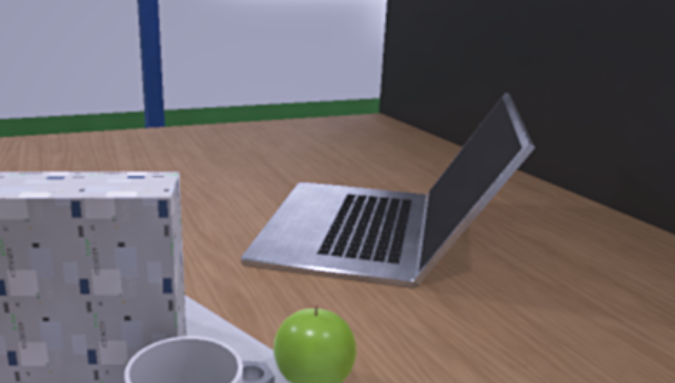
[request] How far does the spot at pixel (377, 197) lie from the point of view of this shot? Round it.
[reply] 42 inches
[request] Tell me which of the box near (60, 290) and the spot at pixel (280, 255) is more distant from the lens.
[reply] the spot at pixel (280, 255)
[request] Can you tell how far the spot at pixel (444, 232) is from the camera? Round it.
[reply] 31 inches
